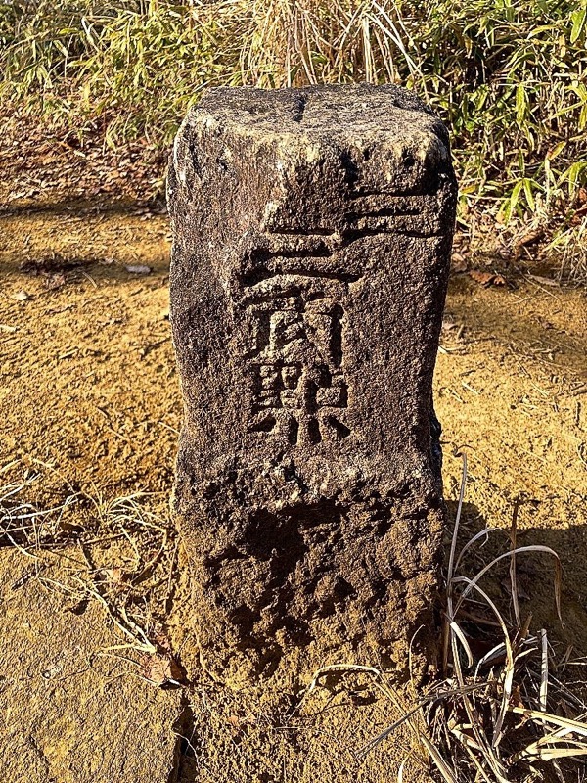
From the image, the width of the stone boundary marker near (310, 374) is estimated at 5.7 inches.
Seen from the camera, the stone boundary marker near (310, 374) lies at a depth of 27.1 inches.
